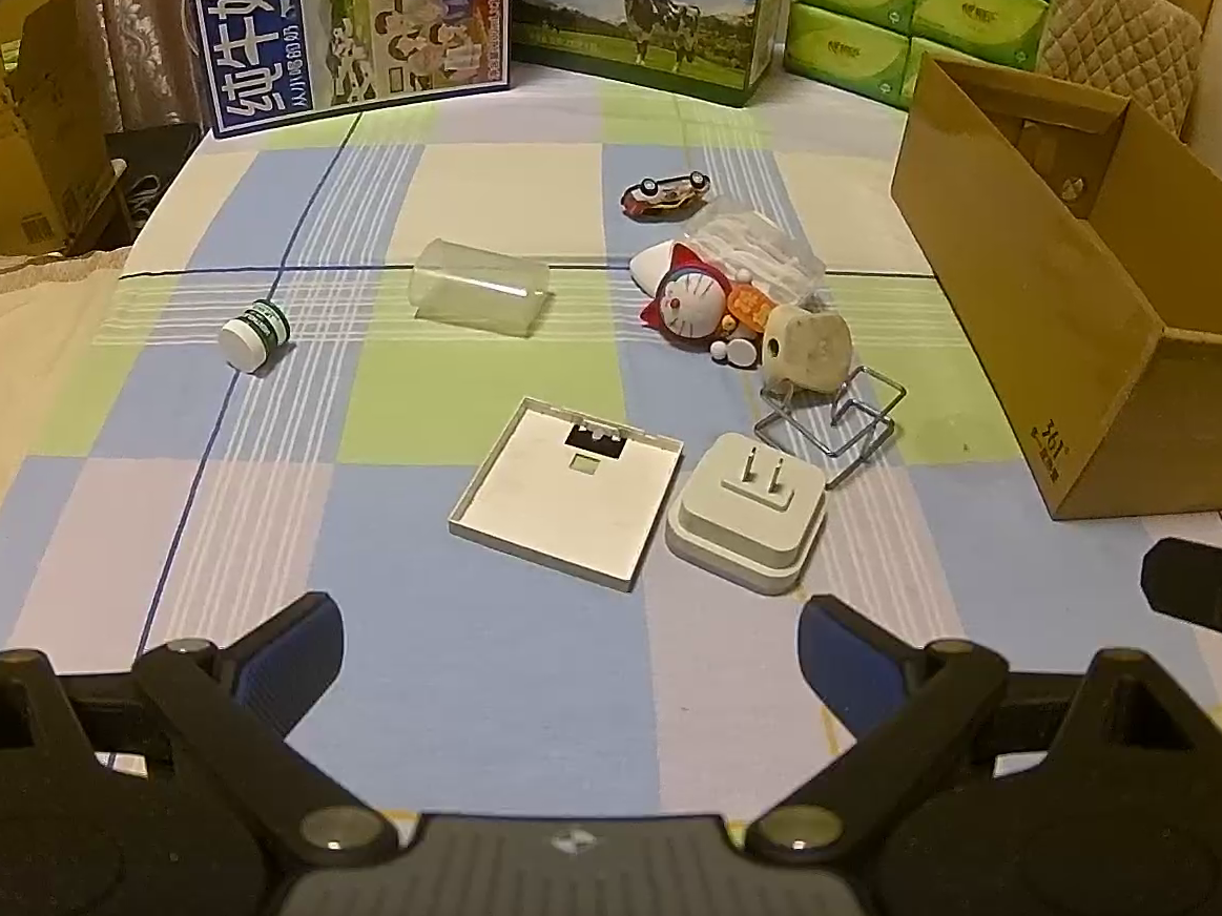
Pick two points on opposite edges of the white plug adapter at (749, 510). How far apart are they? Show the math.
True size ≈ 6.4 cm
Edge pixels: (719, 576), (779, 449)
Size in the image = √((779 − 719)² + (576 − 449)²) = 140 px
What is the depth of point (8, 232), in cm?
100.3
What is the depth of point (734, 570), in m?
0.328
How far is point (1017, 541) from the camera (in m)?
0.349
